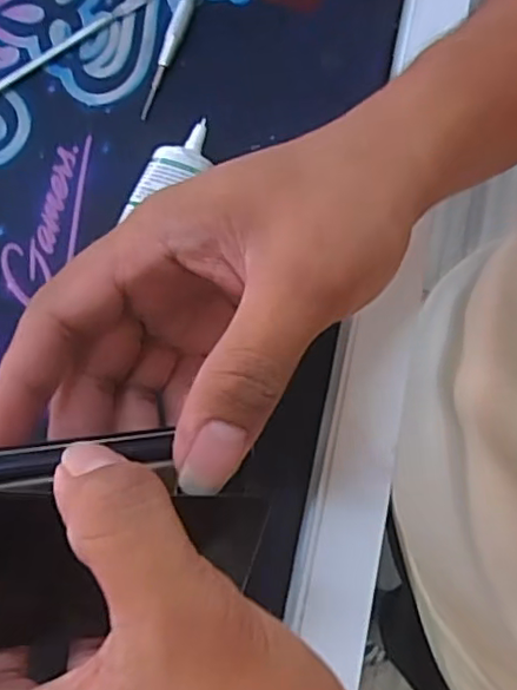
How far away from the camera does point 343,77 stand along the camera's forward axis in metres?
0.36

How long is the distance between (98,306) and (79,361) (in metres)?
0.02

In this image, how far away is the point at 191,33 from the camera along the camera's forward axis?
1.165ft

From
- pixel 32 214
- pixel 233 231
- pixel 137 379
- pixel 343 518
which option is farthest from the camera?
pixel 32 214

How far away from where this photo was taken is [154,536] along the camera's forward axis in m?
0.16

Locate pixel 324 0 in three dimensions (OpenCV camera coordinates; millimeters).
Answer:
(36, -187, 372)

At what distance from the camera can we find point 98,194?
0.33 meters

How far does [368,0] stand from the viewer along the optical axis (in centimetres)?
37.2

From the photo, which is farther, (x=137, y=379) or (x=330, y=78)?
(x=330, y=78)

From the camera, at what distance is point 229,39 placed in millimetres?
360

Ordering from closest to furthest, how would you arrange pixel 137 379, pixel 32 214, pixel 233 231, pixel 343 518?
pixel 233 231, pixel 137 379, pixel 343 518, pixel 32 214

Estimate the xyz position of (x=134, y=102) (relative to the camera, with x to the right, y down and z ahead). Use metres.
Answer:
(-0.064, -0.124, 0.349)

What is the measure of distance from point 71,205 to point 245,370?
0.18 metres

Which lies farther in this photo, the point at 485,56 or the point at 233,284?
the point at 485,56

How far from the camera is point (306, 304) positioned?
19.0 centimetres

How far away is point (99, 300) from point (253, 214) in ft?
0.17

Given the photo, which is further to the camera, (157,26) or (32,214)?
(157,26)

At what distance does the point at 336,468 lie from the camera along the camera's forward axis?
0.985 feet

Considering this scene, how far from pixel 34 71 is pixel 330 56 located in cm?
15.5

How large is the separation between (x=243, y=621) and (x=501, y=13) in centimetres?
23.9

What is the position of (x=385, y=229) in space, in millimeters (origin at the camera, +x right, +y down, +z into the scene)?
(37, -34, 205)

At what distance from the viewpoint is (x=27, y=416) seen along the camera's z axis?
0.21 metres
